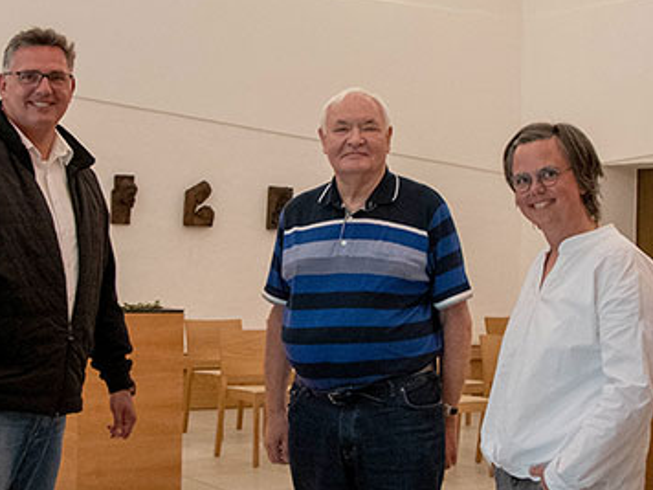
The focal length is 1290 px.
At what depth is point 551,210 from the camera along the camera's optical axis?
8.46ft

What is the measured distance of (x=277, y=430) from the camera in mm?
3399

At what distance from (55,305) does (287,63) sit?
27.1 feet

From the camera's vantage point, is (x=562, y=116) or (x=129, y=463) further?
(x=562, y=116)

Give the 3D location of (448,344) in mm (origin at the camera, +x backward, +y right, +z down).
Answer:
(-3254, 309, 250)

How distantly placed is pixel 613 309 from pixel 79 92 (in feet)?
27.1

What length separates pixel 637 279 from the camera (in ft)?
7.88

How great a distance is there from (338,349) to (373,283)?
0.18 meters

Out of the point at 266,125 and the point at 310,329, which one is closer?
the point at 310,329

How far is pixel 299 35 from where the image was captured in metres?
11.2

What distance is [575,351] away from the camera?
2.47 meters

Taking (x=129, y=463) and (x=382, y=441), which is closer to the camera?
(x=382, y=441)

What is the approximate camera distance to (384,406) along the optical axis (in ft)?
10.2

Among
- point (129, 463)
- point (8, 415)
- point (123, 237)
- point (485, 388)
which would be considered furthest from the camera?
point (123, 237)

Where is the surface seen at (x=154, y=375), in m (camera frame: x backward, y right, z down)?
(-6.75, -0.89, 0.68)

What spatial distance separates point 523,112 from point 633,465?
33.3 feet

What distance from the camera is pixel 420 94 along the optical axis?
11.8m

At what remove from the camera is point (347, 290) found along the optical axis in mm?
3151

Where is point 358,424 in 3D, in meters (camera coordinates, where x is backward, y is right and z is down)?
(-3.13, 0.08, 0.43)

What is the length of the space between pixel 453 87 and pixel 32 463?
9.31m

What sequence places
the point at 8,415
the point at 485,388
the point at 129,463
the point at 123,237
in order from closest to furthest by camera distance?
the point at 8,415
the point at 129,463
the point at 485,388
the point at 123,237

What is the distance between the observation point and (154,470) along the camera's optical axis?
6.78m

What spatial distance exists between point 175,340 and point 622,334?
4610 mm
